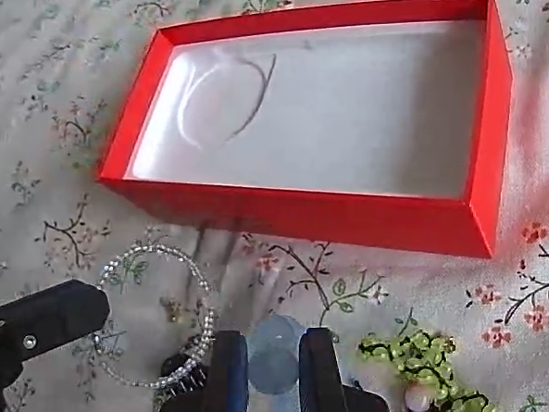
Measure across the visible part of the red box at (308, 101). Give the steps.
True span ~ 10.4 cm
Edges: (295, 237), (318, 7)
Apparent span = sqrt((318 - 295)**2 + (237 - 7)**2) = 231 px
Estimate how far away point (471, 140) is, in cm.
20.1
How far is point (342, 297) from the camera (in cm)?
24.0
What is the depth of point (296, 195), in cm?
21.0
